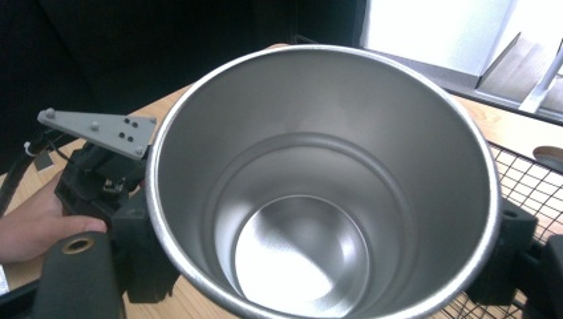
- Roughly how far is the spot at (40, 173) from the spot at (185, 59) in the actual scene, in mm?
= 985
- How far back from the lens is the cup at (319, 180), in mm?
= 133
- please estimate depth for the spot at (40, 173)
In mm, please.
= 418
